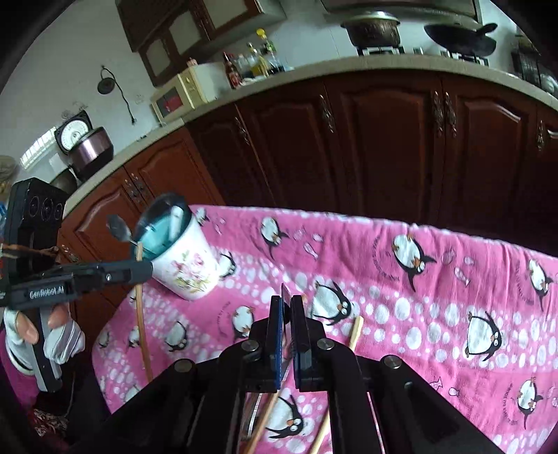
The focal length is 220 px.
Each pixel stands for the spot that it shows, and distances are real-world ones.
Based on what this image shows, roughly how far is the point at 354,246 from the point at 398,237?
0.179 ft

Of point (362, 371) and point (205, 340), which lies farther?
point (205, 340)

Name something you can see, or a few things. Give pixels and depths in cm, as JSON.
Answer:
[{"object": "floral cup", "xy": [183, 262], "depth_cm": 27.6}, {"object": "pink penguin towel", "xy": [436, 307], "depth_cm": 18.4}]

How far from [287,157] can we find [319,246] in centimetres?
72.6

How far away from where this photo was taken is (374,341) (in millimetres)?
198

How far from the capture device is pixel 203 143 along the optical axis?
1030 mm

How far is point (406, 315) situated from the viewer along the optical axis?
19.8 cm

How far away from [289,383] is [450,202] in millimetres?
854

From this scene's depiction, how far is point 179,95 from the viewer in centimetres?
100.6

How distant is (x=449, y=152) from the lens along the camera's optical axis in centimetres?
51.0

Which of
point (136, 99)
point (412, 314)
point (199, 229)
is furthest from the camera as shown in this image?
point (136, 99)

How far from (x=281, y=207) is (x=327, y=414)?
1.056m

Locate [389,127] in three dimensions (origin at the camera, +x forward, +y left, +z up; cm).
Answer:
(57.9, -36.9, 41.0)

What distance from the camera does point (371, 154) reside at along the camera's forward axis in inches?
27.23

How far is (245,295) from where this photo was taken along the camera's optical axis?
300 mm

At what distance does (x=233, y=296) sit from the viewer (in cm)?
30.7

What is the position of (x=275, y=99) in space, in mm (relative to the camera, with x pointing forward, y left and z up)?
(690, 20, 575)

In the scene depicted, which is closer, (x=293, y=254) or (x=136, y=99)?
(x=293, y=254)
